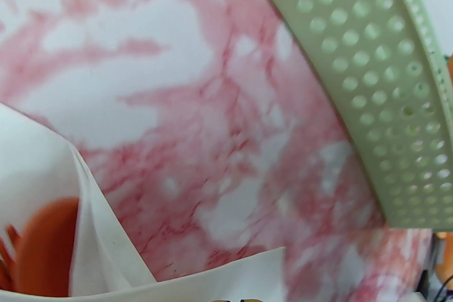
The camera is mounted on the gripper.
Is 'go right' good advice for getting the gripper to the utensils at (40, 245), judging by the camera view? Answer in JSON.
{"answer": "no"}

Someone sees this photo reflected in a mirror. Which half, right or left, should they look at to find the utensils at (40, 245)? Answer in JSON.
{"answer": "right"}

If the green basket at (372, 81) were shoved to the right across the picture, would it head toward the middle or the edge? Answer in JSON.
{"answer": "the edge"}

To centre the green basket at (372, 81) in view, should the wrist camera pan left or right? Answer in JSON.
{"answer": "right"}

